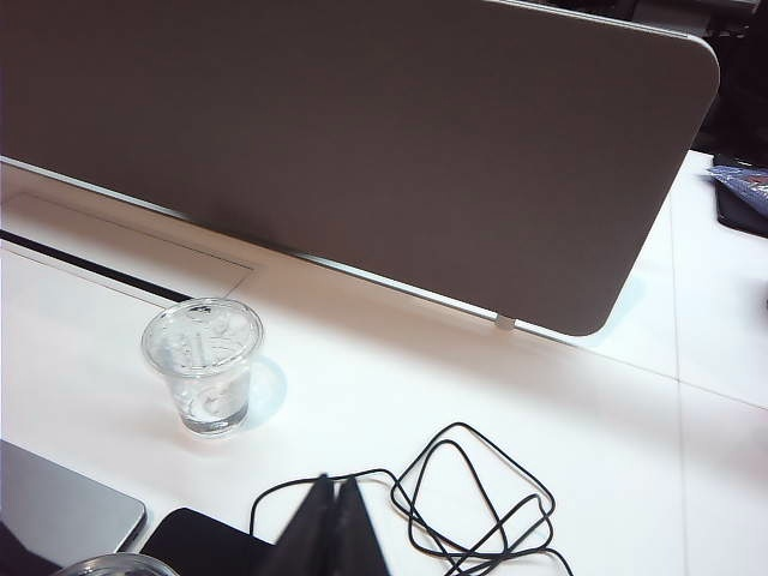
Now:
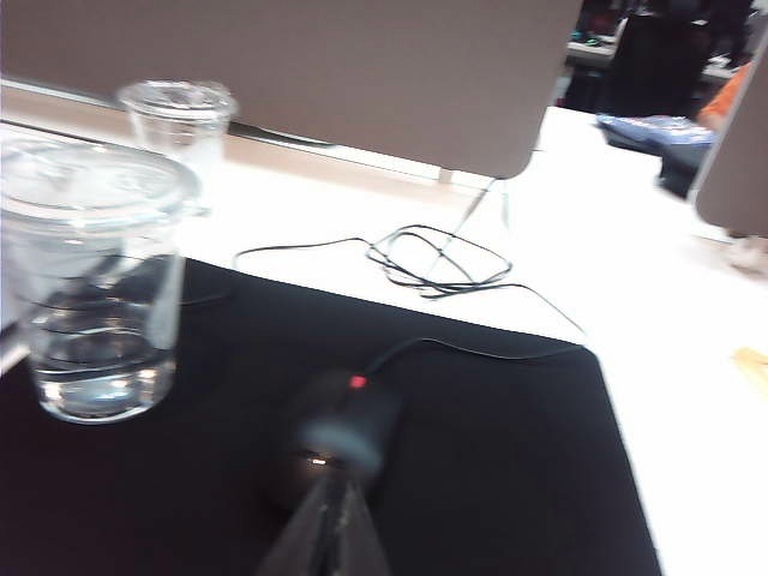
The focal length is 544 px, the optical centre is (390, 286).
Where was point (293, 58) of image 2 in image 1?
[342, 204]
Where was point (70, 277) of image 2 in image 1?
out of view
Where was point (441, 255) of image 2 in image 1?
[477, 484]
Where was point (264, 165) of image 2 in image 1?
[311, 314]
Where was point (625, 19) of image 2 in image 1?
out of view
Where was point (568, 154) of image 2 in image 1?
[665, 248]
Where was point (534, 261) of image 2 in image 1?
[585, 491]
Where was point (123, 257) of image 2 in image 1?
out of view
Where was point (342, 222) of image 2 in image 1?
[376, 425]
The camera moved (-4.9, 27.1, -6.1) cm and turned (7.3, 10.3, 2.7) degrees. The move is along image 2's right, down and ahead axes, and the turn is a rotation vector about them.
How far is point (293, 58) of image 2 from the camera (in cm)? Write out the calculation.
Match in image 1: (342, 204)
Lens distortion: small
Corrected for the turn = (342, 204) rotated by (-7.3, -10.3, -2.7) degrees = (239, 277)
Shift in y = 277 − 58 = 219 px
Pixels from centre = 277 − 286 = -9 px
Depth = (focal length × move down − pixels from centre × move ahead) / shift = (544 × 27.1 − (-9) × (-6.1)) / 219 = (14742.4 − 54.9) / 219 = 14687.5 / 219 = 67.1 cm
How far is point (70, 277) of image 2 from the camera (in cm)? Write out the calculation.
Match in image 1: out of view, so can't triangulate
Estimated depth ≈ 23.5 cm
